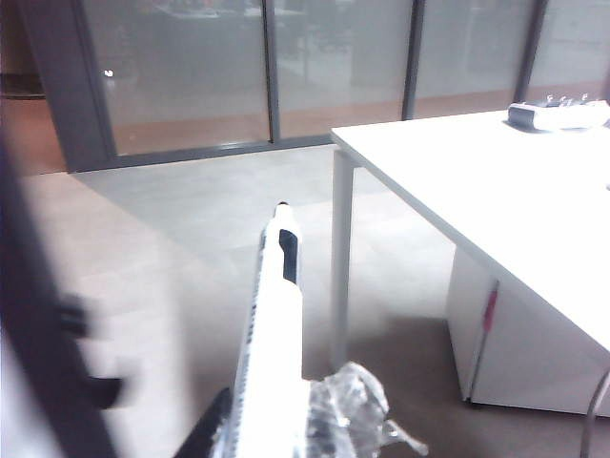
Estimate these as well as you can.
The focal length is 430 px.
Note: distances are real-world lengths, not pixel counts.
<question>The spot at [220, 216] from the spot at [307, 217], distance?</question>
<answer>My estimate is 0.44 meters.</answer>
<question>Need depth of the spot at [220, 216] from the camera.</question>
<answer>The camera is 2.21 meters from the spot at [220, 216].</answer>
<question>What distance is the spot at [368, 237] from the camera at?</question>
<answer>Close to 2.06 meters.</answer>
<question>What's farther from the viewpoint: the spot at [136, 104] or the spot at [437, 412]?</question>
<answer>The spot at [136, 104] is further away.</answer>
<question>Of the spot at [95, 161] and the spot at [280, 319], which sits deeper in the scene?</question>
<answer>That would be the spot at [95, 161].</answer>
